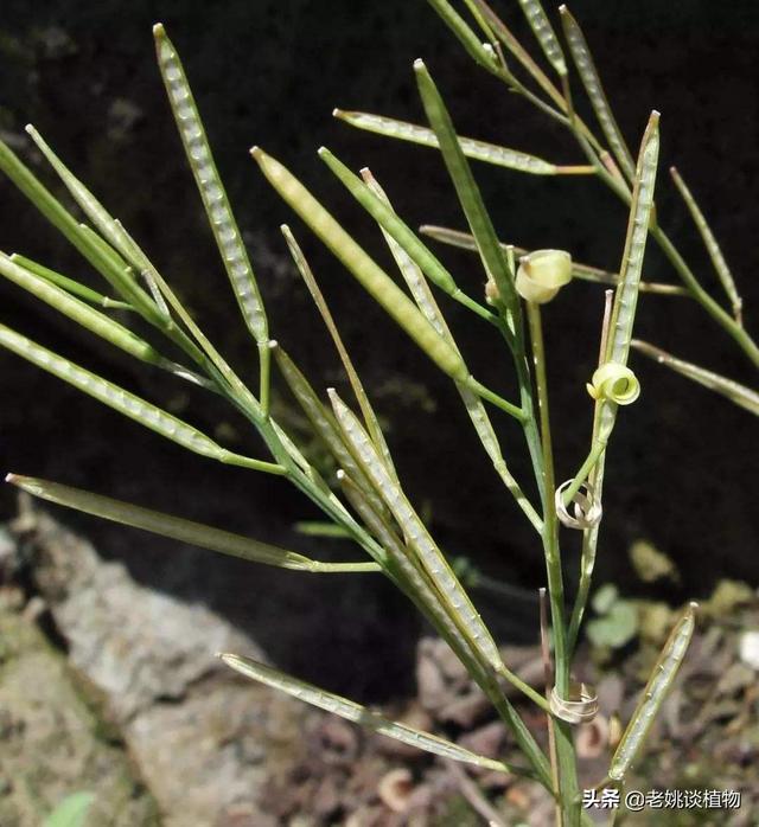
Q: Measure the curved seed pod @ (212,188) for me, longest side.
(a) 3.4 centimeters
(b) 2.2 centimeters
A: (b)
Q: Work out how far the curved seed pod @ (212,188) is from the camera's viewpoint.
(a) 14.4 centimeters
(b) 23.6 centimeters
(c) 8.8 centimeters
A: (c)
